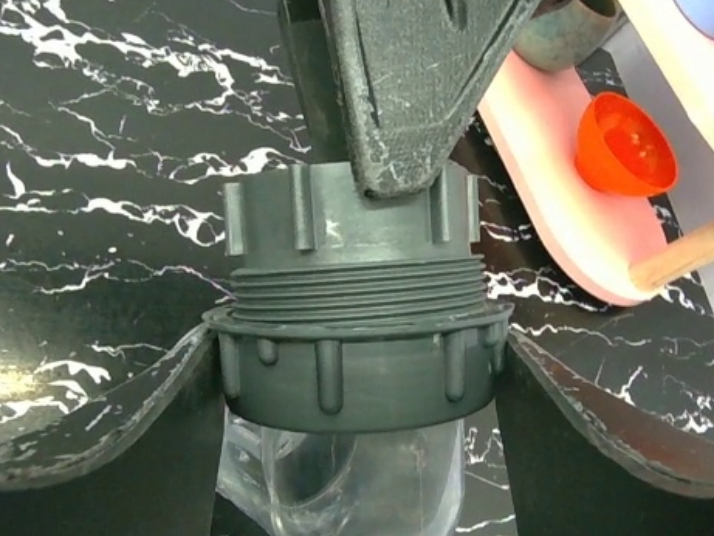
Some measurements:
**Find the distance between pixel (68, 211) and the camera. I need it in cm.**
The camera is 36.6cm from pixel (68, 211).

**What is the depth value of pixel (39, 90) (cm)?**
39.2cm.

**Depth comparison between pixel (346, 182) and pixel (640, 333): which is farther?**
My answer is pixel (640, 333).

